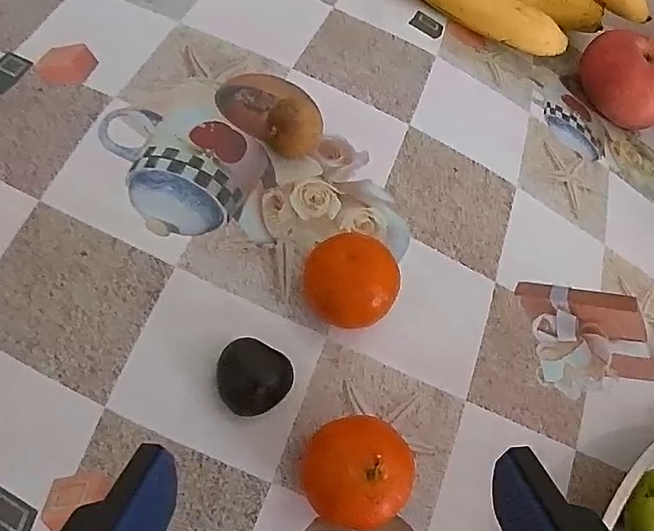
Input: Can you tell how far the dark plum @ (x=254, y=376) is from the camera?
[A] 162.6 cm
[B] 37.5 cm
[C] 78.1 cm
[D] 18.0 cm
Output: D
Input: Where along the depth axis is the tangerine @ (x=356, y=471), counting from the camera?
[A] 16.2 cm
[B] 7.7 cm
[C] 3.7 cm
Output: A
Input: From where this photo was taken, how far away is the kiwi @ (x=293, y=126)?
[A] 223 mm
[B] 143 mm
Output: A
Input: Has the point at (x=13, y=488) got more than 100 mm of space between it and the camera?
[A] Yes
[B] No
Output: A
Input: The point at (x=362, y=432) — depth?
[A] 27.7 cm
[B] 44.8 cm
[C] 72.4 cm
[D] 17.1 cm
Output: D
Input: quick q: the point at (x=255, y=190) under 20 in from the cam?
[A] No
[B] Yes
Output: B
